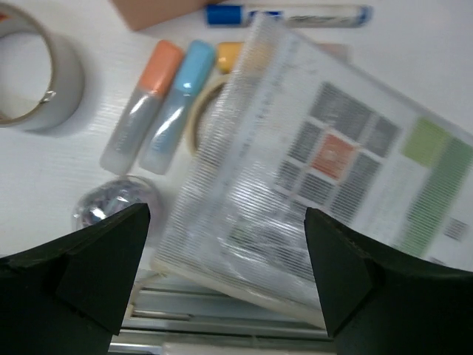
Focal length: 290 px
After spinning the image half a turn, is the tape roll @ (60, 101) on the left-hand side?
Answer: no
Pushed sideways the short way to the frame's border, which border does the tape roll hit, right or left?
Answer: left
